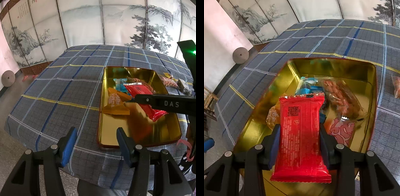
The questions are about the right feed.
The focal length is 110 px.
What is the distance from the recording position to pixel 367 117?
140 mm

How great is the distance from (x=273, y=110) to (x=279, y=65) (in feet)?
0.644

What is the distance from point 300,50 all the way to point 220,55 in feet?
9.417

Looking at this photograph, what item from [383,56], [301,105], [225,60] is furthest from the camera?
[225,60]

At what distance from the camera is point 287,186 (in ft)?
0.402

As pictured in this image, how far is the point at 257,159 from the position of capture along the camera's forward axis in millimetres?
63

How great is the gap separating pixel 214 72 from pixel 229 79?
0.514 metres

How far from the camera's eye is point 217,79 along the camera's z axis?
2.152 meters

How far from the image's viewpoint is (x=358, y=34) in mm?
276

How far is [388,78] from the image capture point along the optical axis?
158mm

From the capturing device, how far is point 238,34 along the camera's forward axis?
2.140 m

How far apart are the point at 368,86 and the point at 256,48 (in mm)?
2426

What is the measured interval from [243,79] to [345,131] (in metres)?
0.407

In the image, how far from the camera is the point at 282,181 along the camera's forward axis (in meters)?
0.079

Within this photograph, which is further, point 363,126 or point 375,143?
point 363,126

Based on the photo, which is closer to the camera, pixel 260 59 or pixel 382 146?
pixel 382 146

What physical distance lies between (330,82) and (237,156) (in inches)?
6.38

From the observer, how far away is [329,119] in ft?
0.546

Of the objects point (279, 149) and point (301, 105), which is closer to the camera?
point (279, 149)

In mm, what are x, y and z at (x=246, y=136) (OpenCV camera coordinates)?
(-99, 69, 162)

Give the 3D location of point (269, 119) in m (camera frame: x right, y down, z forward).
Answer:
(-0.055, 0.036, 0.170)

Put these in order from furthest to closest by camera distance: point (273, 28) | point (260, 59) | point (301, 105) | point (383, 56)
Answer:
point (273, 28) → point (260, 59) → point (383, 56) → point (301, 105)

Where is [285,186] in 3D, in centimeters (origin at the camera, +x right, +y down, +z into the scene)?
(-2.6, 14.1, 12.4)
